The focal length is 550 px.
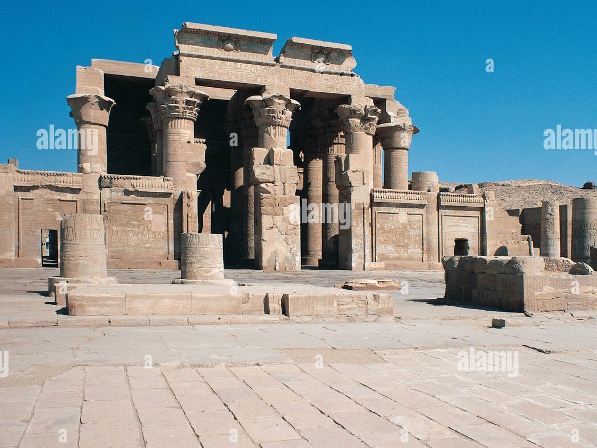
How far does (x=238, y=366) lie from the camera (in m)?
5.48

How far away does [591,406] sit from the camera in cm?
417

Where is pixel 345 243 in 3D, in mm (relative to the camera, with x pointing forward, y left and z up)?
(24033, -2045, -847)

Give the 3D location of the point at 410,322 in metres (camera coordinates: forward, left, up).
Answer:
(8.99, -1.84, -1.62)

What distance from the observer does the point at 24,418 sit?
3.75 m

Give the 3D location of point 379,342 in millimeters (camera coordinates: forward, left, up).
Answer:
(6988, -1035, -1515)

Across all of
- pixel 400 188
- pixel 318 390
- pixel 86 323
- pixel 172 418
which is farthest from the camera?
pixel 400 188

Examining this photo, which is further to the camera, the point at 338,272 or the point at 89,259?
the point at 338,272

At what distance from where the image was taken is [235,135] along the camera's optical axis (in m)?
29.3

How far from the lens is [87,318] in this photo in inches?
321

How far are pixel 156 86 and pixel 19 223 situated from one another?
7467 mm

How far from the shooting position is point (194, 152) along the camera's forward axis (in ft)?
76.4

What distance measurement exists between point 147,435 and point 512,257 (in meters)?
8.32

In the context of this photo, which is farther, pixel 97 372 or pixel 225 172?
pixel 225 172

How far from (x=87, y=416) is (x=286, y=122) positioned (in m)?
20.7

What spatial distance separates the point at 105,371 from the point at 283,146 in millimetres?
19160

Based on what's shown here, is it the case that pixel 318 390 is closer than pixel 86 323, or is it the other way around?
pixel 318 390

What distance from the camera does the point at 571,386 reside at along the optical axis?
4.80 meters

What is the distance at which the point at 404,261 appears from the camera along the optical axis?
24.4 meters

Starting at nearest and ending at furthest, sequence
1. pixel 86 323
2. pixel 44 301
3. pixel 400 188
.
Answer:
pixel 86 323, pixel 44 301, pixel 400 188

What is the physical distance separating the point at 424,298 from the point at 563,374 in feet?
24.9

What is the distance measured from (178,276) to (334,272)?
23.3 ft

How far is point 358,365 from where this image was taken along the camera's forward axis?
5.64m
